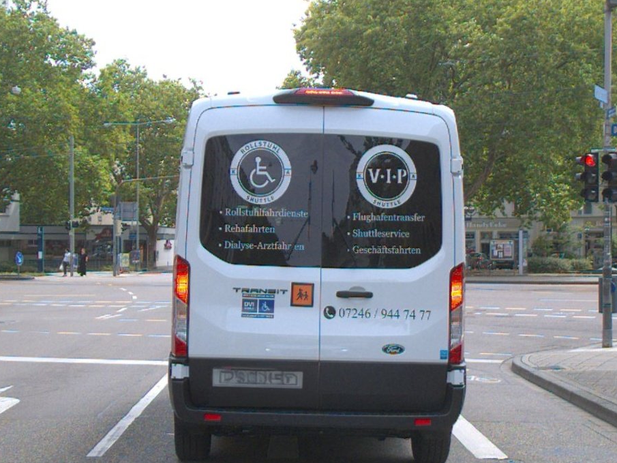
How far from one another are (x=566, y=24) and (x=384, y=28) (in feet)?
32.0

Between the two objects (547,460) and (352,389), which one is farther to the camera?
(547,460)

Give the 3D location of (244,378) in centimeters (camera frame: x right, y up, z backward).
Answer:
(-42, -90, -712)

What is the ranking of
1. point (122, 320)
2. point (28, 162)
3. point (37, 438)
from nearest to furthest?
1. point (37, 438)
2. point (122, 320)
3. point (28, 162)

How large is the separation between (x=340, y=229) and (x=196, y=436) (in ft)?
5.35

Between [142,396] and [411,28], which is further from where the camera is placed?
[411,28]

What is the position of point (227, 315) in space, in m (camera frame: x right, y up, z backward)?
(-0.52, -0.51, -7.08)

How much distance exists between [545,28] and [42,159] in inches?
1485

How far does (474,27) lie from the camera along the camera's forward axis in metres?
57.2

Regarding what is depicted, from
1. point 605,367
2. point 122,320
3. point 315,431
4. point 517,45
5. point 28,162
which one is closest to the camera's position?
point 315,431

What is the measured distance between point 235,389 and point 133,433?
2.74 metres

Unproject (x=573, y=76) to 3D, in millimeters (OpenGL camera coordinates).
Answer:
(14078, 7827, -58474)

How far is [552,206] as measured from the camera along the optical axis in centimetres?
7324

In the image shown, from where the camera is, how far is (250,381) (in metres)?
7.14

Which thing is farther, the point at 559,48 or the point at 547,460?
the point at 559,48

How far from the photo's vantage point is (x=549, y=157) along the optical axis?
222 feet

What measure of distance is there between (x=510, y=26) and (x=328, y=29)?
32.5ft

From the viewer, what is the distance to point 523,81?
198 feet

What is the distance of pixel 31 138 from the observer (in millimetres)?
79322

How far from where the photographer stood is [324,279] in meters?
7.07

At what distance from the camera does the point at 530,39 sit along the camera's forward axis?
2266 inches

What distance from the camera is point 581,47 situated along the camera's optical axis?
192 feet

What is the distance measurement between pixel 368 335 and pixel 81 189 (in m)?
74.6
